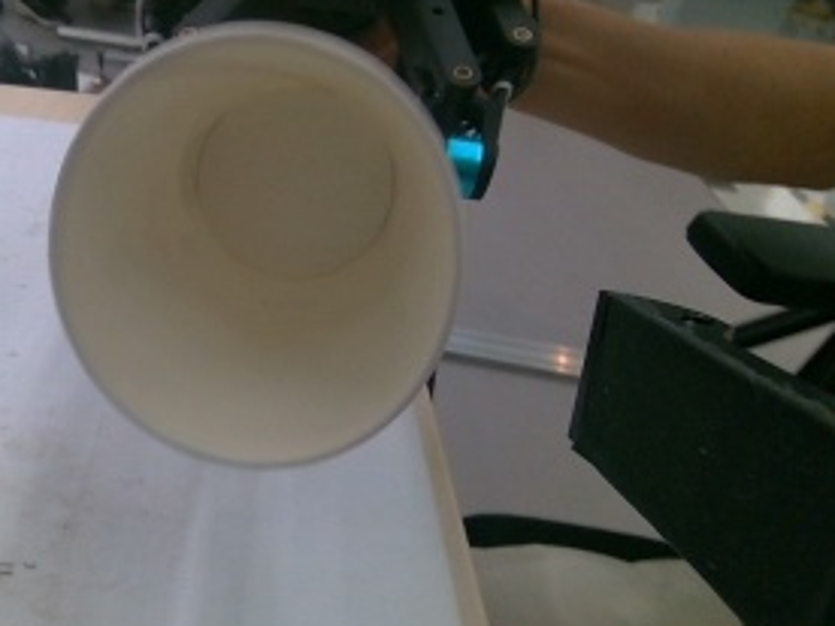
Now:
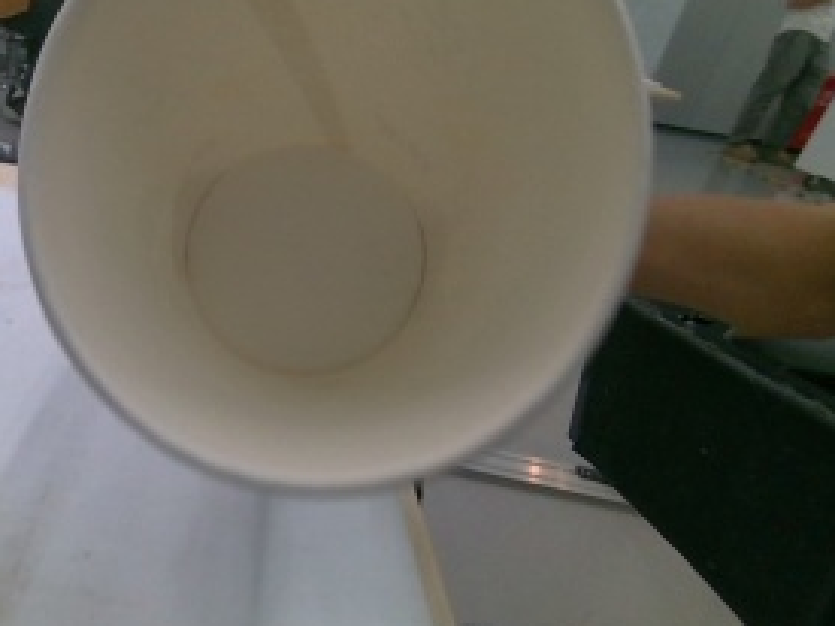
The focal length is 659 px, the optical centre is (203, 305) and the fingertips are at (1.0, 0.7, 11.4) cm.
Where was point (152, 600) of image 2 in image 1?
[198, 517]
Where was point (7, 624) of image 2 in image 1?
[79, 541]
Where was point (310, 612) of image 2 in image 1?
[335, 523]
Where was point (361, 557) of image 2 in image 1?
[379, 472]
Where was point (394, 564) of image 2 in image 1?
[409, 478]
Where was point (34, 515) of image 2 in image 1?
[93, 447]
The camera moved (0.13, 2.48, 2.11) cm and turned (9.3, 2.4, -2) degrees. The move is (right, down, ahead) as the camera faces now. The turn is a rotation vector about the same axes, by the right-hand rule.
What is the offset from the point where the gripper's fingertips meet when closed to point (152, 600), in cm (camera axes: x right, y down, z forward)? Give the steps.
Match in image 1: (198, 517)
Lens distortion: small
With the camera's turn undone = (198, 517) rotated by (-9.3, -2.4, 2) degrees = (159, 642)
Shift in y = 642 - 600 = 42 px
Pixels from centre = 642 - 305 = 337 px
Depth = (focal length * move down - pixels from centre * move ahead) / shift = (659 * 2.48 - 337 * 2.11) / 42 = (1634.32 - 711.07) / 42 = 923.25 / 42 = 22.0 cm
Right of the camera = (x - centre x) * depth / focal length = (152 - 203) * 22.0 / 659 = -1.7 cm
Down from the camera = (y - centre y) * depth / focal length = (600 - 305) * 22.0 / 659 = 9.8 cm
From the fingertips = (right, down, depth) - fingertips = (-1.7, 9.8, 22.0) - (1.0, 0.7, 11.4) = (-2.7, 9.1, 10.6) cm
If I closed now, would that point be between the fingertips? no
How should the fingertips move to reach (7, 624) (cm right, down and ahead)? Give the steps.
Match in image 1: (79, 541)
Lens distortion: small
With the camera's turn undone = (79, 541) rotated by (-9.3, -2.4, 2) degrees = (29, 668)
Shift in y = 668 - 624 = 44 px
Pixels from centre = 668 - 305 = 363 px
Depth = (focal length * move down - pixels from centre * move ahead) / shift = (659 * 2.48 - 363 * 2.11) / 44 = (1634.32 - 765.93) / 44 = 868.39 / 44 = 19.7 cm
Right of the camera = (x - centre x) * depth / focal length = (7 - 203) * 19.7 / 659 = -5.9 cm
Down from the camera = (y - centre y) * depth / focal length = (624 - 305) * 19.7 / 659 = 9.5 cm
From the fingertips = (right, down, depth) - fingertips = (-5.9, 9.5, 19.7) - (1.0, 0.7, 11.4) = (-6.9, 8.8, 8.3) cm
If I closed now, would that point be between the fingertips? no
